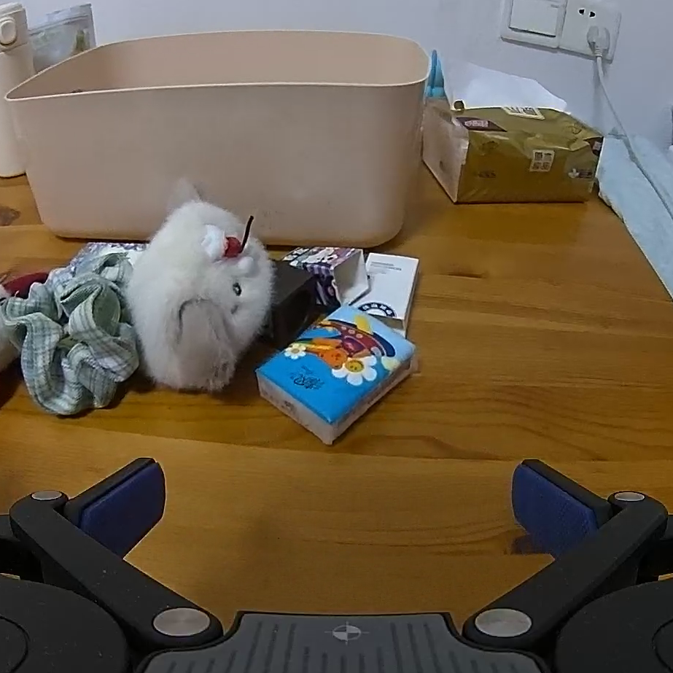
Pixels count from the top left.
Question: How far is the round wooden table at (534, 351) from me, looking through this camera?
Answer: 11.7 inches

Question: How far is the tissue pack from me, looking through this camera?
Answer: 9.8 inches

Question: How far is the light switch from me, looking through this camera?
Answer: 24.4 inches

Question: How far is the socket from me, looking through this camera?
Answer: 24.3 inches

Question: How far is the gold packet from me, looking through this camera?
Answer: 15.8 inches

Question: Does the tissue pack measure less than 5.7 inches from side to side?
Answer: yes

